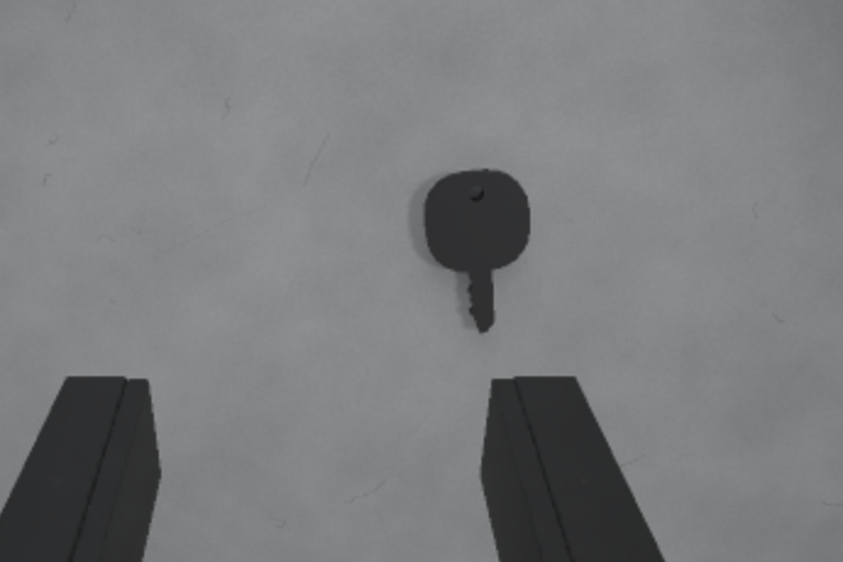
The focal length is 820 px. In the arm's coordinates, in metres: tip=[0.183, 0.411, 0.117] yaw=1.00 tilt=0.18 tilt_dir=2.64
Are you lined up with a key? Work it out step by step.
Key: pixel (477, 230)
Spot straight below the gripper: (325, 142)
Gap right in the picture ≈ 0.040 m
Gap up in the picture ≈ -0.023 m
Picture right, in the arm's axes = (cos(yaw), sin(yaw)) = (cos(1.00), sin(1.00)) = (0.540, 0.841)
Picture up, in the arm's axes = (-sin(yaw), cos(yaw)) = (-0.841, 0.540)
Move = gap right · picture right + gap up · picture up = 0.040 · (0.540, 0.841) + (-0.023) · (-0.841, 0.540) = (0.041, 0.021) m
Target = tip + move = (0.183, 0.411) + (0.041, 0.021) = (0.224, 0.432) m
Length of the move = √(0.041² + 0.021²) = 0.046 m
Lined up (within 0.02 m)? 0.046 ≥ 0.02, so no
